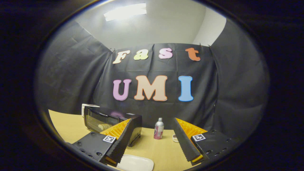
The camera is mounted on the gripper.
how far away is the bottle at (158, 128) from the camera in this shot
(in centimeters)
45.4 centimeters
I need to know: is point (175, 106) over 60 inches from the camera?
nope
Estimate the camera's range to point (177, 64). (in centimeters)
87.6 centimeters
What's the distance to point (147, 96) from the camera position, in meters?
0.829 meters
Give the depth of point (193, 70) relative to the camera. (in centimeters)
81.6 centimeters
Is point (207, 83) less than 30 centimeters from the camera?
nope
